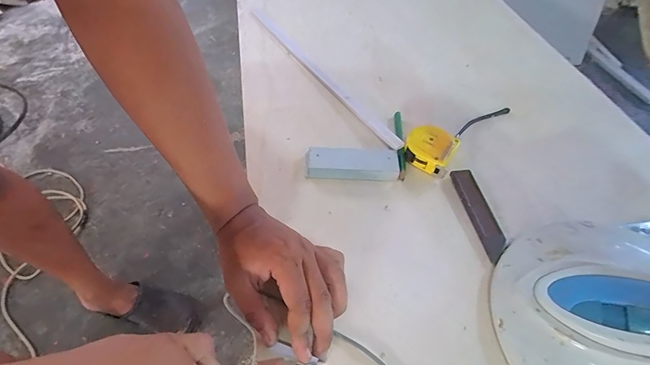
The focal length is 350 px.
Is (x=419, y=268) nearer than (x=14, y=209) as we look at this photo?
Yes

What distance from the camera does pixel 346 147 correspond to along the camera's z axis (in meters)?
0.49

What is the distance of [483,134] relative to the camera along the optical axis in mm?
518

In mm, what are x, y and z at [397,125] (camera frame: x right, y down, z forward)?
(109, -86, 526)

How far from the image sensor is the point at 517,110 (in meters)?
0.57

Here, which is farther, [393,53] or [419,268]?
[393,53]

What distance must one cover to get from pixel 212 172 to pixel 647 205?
552 millimetres

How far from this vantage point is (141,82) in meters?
0.29

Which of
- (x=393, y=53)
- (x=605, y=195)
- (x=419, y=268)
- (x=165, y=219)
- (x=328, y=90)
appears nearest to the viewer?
(x=419, y=268)

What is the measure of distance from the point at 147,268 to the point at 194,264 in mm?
126

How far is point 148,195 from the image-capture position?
1148mm

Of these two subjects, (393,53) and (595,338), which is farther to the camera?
(393,53)

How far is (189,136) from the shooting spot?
32.3cm

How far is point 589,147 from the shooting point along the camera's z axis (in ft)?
1.74

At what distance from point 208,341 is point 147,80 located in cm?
22.5

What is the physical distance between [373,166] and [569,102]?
15.09 inches

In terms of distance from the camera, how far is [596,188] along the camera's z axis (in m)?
0.47

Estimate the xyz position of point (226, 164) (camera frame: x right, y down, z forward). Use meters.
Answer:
(-0.098, -0.018, 0.347)

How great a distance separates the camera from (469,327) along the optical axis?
13.73 inches

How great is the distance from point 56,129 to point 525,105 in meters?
1.56

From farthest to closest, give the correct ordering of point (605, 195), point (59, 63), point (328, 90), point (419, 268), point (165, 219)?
point (59, 63)
point (165, 219)
point (328, 90)
point (605, 195)
point (419, 268)

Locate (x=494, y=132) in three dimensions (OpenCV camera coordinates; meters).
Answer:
(0.254, -0.075, 0.524)

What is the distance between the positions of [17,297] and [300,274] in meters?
1.01
